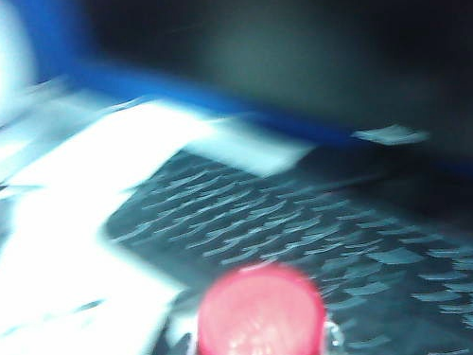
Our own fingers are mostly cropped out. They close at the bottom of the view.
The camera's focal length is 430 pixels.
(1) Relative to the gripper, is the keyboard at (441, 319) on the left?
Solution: No
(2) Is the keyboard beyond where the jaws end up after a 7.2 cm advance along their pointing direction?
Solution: Yes
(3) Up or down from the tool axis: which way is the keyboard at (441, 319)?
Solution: Down
